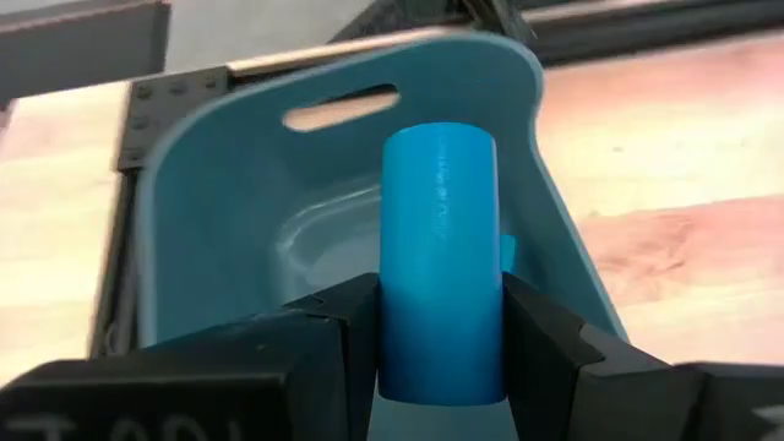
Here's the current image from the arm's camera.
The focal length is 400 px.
Input: Check which of the teal bin at (233, 210) and the blue cylinder at (442, 256) is farther from the camera.
Output: The teal bin.
